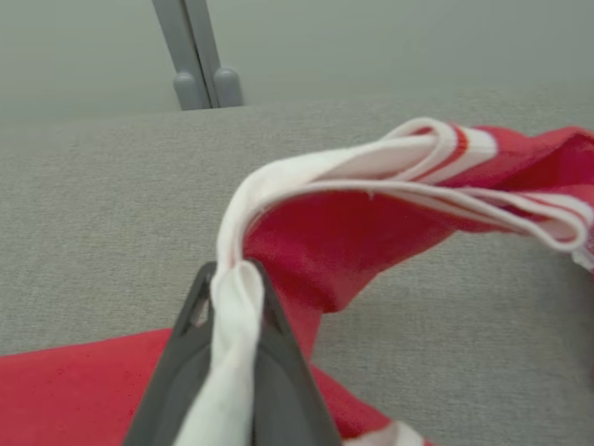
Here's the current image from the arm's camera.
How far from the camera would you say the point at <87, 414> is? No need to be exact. Maybe 203 mm.
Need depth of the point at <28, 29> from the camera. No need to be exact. The camera is 584 mm from the point at <28, 29>.
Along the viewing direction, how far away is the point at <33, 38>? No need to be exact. It's 596 mm away.
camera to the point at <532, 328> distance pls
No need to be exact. Roughly 243 mm from the viewpoint.
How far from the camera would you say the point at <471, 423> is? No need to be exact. Close to 215 mm.
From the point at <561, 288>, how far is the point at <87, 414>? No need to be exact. The distance is about 271 mm.
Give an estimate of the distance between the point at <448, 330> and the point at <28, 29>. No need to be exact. The distance is about 707 mm.
